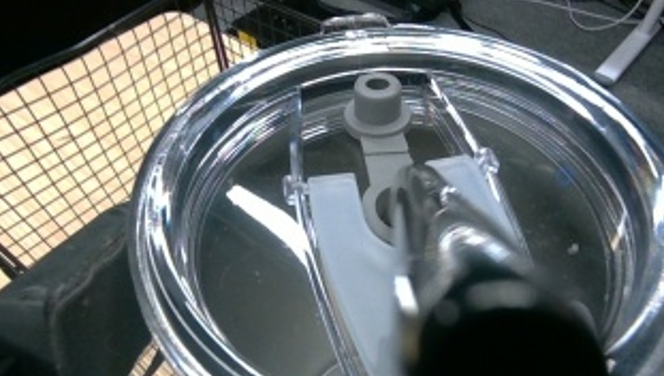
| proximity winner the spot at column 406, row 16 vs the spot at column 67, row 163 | spot at column 67, row 163 |
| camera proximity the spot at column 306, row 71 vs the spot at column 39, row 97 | spot at column 306, row 71 |
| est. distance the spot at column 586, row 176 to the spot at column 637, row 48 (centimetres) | 178.2 |
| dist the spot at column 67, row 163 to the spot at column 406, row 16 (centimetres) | 138.2 |
